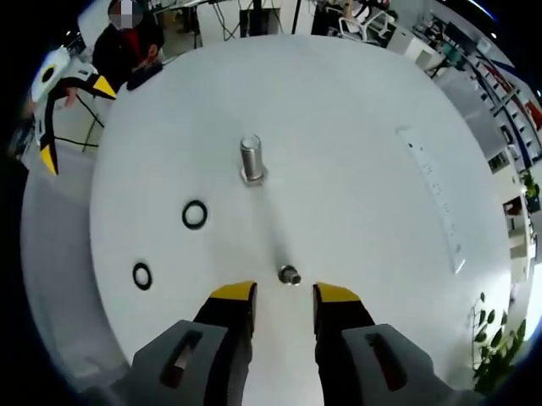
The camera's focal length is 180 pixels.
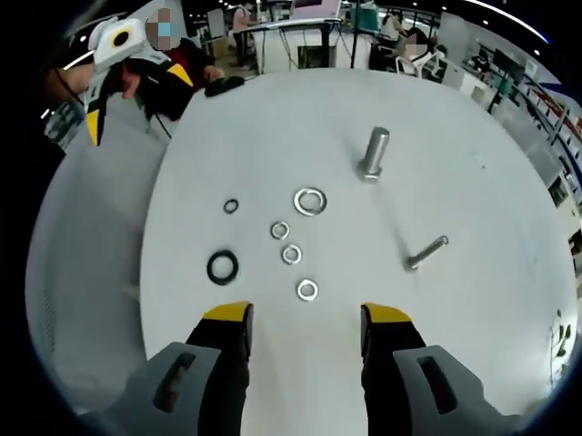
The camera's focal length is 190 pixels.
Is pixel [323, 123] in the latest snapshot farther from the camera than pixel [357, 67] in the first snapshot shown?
nope

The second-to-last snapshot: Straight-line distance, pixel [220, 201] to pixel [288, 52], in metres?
0.397 metres

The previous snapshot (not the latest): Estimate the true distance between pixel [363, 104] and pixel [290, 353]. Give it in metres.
0.406 metres

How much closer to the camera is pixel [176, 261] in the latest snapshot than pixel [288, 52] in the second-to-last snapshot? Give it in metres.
0.143 metres

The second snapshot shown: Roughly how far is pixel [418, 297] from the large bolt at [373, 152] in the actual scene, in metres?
0.152 metres

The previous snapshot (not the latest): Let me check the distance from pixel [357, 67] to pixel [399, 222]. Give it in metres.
0.403 metres

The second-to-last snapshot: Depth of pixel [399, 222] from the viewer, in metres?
0.205 metres

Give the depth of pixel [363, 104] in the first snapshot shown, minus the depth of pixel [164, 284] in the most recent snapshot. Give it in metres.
0.109 metres

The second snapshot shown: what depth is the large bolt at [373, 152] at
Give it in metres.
0.183 metres

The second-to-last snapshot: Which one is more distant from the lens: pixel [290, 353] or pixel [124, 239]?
pixel [124, 239]

